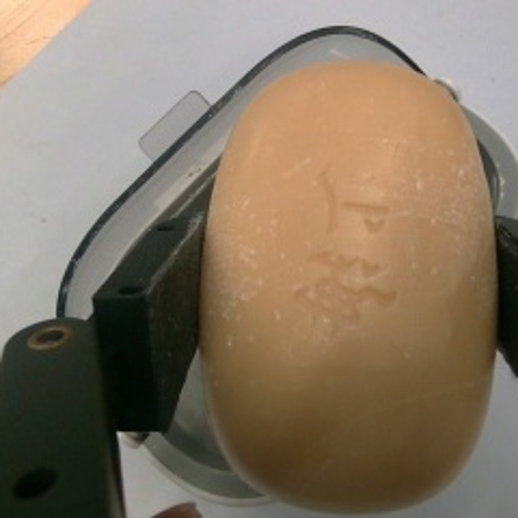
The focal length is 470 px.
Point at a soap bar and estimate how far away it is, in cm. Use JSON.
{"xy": [348, 316], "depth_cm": 8.0}
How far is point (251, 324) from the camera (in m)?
0.08
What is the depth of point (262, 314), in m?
0.08
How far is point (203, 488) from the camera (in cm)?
10.4
